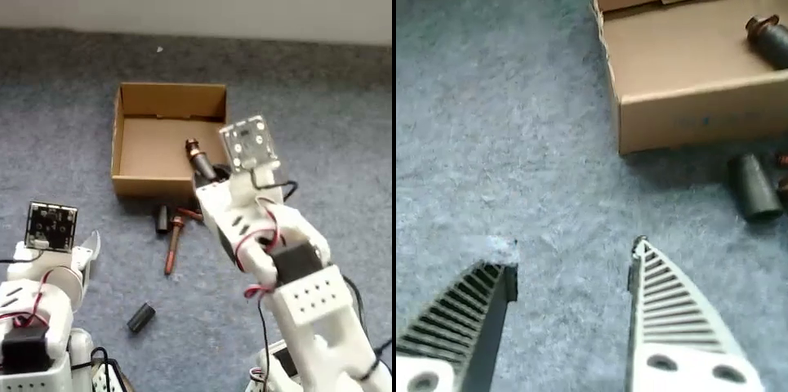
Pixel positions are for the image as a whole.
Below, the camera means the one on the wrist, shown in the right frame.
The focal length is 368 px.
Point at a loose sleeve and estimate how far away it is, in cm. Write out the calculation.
Position in the image: (754, 188)
Edges: (736, 156), (768, 219)
Apparent size = √((768 − 736)² + (219 − 156)²) = 71 px
Real size ≈ 3.7 cm
Depth = focal length × real size / apparent size = 368 × 3.7 / 71 = 19.2 cm
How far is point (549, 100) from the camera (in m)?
0.261
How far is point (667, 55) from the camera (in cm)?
25.6
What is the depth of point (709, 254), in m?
0.190
